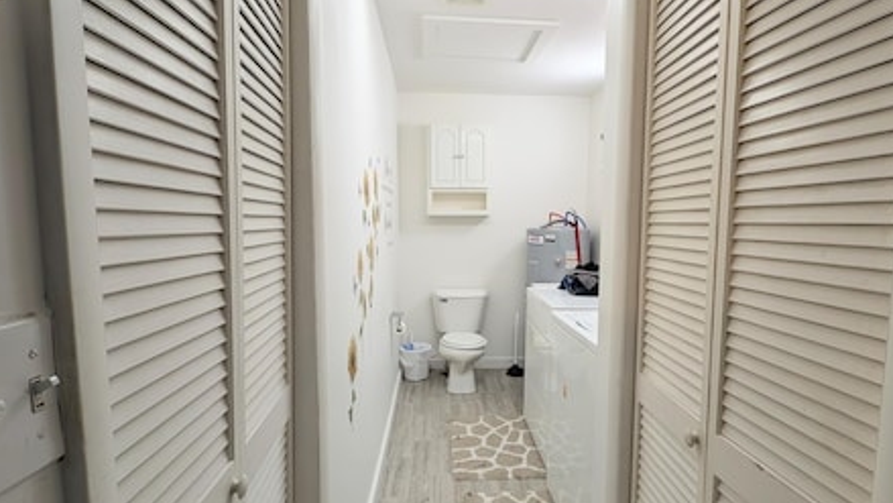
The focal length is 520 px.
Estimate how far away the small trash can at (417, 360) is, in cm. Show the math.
Edge pixels: (414, 342), (414, 383)
Actual span ≈ 32.6 cm
Apparent span = 383 - 342 = 41 px
Depth = focal length × actual span / apparent span = 520 × 32.6 / 41 = 413.5 cm
